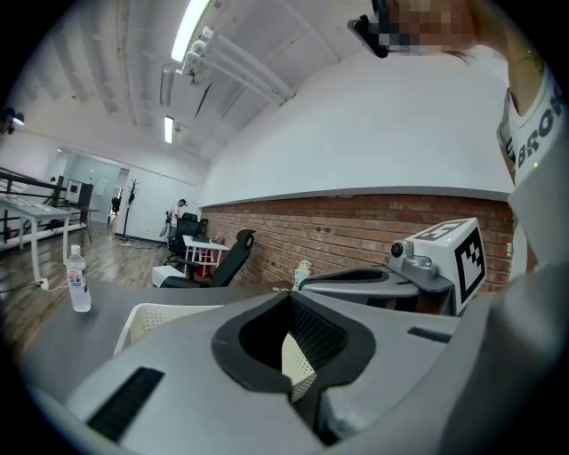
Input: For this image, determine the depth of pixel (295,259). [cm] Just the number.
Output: 101.9
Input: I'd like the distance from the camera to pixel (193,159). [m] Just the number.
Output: 3.783
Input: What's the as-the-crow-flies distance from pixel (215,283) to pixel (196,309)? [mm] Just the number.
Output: 925
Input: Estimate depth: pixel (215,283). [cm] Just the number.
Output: 104.4
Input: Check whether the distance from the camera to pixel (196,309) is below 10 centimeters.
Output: No
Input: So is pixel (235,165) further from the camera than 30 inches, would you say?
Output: Yes
